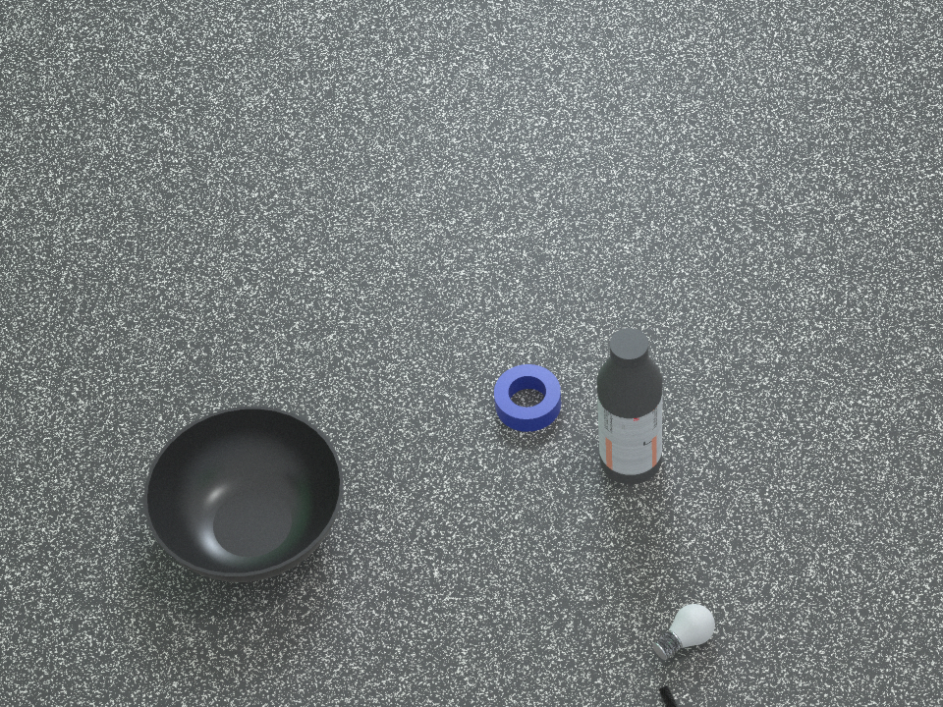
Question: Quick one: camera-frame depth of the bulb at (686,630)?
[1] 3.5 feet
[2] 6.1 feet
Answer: [2] 6.1 feet

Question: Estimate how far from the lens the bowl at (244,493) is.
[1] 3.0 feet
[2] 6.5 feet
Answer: [2] 6.5 feet

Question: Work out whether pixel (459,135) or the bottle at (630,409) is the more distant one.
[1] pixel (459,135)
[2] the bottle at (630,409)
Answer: [1] pixel (459,135)

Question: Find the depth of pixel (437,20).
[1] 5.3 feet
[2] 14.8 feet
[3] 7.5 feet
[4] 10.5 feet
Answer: [3] 7.5 feet

